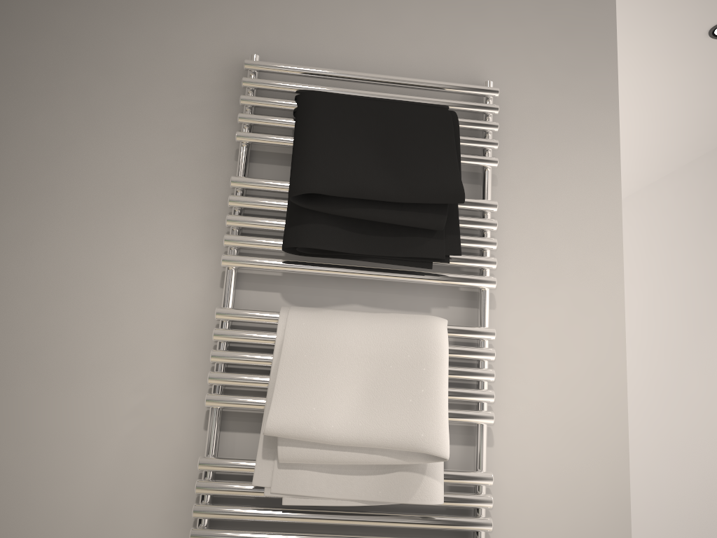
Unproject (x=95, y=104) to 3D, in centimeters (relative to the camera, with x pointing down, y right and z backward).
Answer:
(-26, -47, -111)

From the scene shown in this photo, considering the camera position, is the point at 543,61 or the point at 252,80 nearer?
the point at 252,80

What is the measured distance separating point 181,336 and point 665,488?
2933mm

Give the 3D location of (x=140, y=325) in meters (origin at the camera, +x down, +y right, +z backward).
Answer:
(0.13, -0.37, -1.04)

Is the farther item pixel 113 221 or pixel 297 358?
pixel 113 221

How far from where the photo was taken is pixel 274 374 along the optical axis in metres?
0.96

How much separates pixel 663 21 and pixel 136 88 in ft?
5.55

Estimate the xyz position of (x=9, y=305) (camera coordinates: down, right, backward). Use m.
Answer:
(0.09, -0.58, -1.02)

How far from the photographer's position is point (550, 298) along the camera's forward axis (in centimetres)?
113

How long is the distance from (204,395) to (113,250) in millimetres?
293

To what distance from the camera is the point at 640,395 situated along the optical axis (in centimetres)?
338

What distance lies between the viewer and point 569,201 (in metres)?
1.17

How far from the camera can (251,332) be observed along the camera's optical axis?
101cm

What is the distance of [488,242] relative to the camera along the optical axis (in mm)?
1087

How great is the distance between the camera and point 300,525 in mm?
1001

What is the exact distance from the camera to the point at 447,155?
3.39 ft

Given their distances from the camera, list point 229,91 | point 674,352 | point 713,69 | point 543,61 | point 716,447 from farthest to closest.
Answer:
point 674,352, point 716,447, point 713,69, point 543,61, point 229,91

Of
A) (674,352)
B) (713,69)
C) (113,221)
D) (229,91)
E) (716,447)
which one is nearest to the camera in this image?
(113,221)

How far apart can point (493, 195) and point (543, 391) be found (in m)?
0.36

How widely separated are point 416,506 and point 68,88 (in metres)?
0.95

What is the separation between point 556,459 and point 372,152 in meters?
0.61

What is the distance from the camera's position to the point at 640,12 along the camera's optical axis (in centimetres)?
196

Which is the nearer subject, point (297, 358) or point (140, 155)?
point (297, 358)
